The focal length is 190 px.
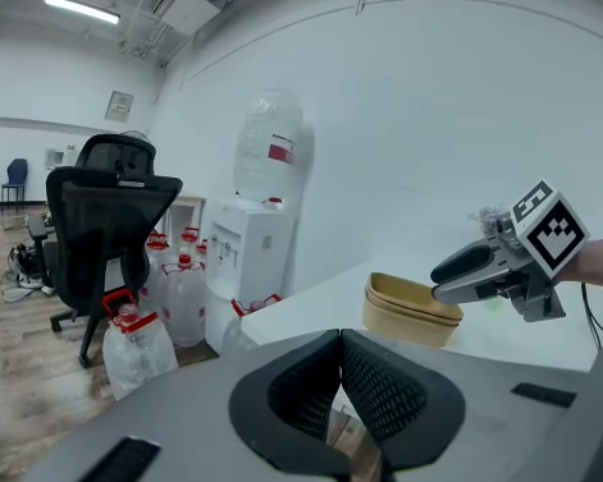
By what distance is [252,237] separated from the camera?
0.800 m

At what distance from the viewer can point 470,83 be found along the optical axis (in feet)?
1.477

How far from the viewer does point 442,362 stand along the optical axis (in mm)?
59

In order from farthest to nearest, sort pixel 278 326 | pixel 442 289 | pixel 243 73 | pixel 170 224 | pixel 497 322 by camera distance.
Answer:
pixel 170 224
pixel 243 73
pixel 497 322
pixel 278 326
pixel 442 289

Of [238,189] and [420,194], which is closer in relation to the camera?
[420,194]

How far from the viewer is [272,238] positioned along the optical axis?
2.922ft

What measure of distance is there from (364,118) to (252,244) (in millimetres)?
738

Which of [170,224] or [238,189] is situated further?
[170,224]

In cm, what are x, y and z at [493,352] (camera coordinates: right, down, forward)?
(34.6, 21.6, 22.3)

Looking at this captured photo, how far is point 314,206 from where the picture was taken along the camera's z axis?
3.037 ft

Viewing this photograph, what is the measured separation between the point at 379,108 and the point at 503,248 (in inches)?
31.82

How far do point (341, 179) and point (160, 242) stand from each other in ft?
3.804

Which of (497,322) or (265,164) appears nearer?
(497,322)

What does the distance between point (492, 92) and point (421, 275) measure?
0.793m

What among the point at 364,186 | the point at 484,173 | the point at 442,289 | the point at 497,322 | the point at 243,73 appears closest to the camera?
the point at 442,289

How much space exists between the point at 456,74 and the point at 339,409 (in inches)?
43.26

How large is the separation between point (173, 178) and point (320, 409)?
3.197 ft

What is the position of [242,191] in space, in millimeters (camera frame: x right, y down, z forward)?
(-271, -224, 869)

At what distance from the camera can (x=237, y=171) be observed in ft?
2.748

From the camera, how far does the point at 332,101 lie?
83.7 centimetres

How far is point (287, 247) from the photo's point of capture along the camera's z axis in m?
1.000

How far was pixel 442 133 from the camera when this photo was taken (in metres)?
0.554

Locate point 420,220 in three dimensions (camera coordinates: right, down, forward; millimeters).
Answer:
(442, -77, 634)
